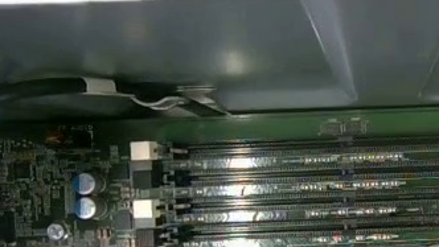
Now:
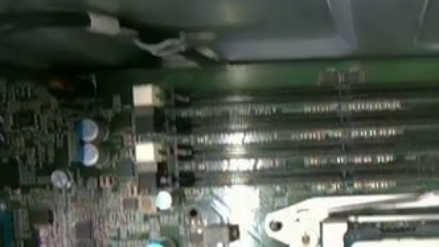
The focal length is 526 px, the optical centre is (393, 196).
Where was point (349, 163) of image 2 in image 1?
[351, 214]
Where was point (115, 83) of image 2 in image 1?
[112, 134]
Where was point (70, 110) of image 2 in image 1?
[67, 161]
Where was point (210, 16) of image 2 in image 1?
[209, 73]
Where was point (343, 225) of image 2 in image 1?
out of view
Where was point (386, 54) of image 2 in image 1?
[389, 105]
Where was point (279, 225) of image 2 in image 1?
out of view
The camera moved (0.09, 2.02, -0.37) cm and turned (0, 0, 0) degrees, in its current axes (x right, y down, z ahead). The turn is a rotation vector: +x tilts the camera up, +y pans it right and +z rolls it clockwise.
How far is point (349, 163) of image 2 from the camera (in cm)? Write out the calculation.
Match in image 1: (351, 214)
Lens distortion: small
Without the rotation = (351, 214) rotated by (0, 0, 0) degrees = (351, 214)
Disparity in y = 214 - 163 = 51 px
Pixels from centre = 214 - 196 = 18 px
Depth = (focal length × move down - pixels from centre × move ahead) / disparity = (526 × 2.02 - 18 × (-0.37)) / 51 = (1062.52 - (-6.66)) / 51 = 1069.18 / 51 = 21.0 cm
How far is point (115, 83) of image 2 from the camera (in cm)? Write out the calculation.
Match in image 1: (112, 134)
Lens distortion: small
Without the rotation = (112, 134) rotated by (0, 0, 0) degrees = (112, 134)
Disparity in y = 134 - 83 = 51 px
Pixels from centre = 134 - 196 = -62 px
Depth = (focal length × move down - pixels from centre × move ahead) / disparity = (526 × 2.02 - (-62) × (-0.37)) / 51 = (1062.52 - 22.94) / 51 = 1039.58 / 51 = 20.4 cm
